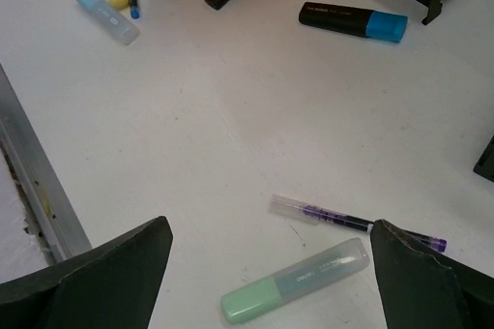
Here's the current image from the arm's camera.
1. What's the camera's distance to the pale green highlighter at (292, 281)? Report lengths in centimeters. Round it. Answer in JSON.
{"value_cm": 29}
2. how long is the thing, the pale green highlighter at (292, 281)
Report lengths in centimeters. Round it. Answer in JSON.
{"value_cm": 12}
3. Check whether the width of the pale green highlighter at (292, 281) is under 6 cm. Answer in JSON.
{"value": true}
